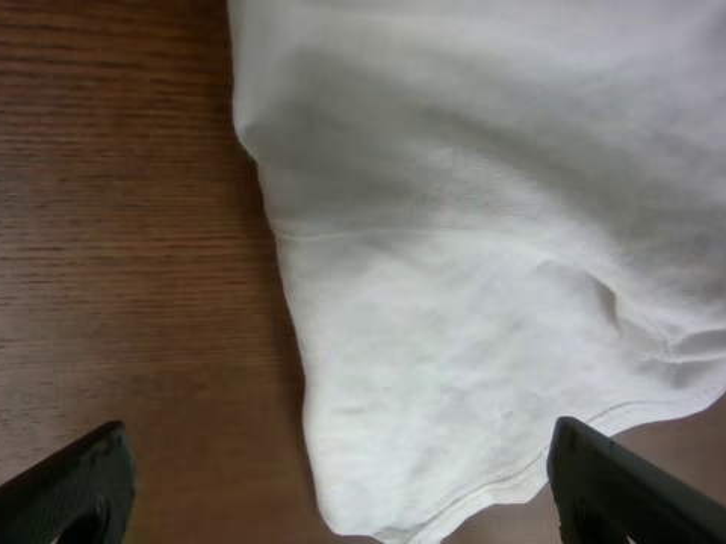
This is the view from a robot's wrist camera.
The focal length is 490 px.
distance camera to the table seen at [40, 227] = 11 centimetres
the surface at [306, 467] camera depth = 18 centimetres
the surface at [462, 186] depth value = 13 centimetres
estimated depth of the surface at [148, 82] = 10 centimetres
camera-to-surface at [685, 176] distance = 14 centimetres
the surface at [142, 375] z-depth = 14 centimetres
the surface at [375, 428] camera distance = 17 centimetres
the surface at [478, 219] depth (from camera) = 13 centimetres
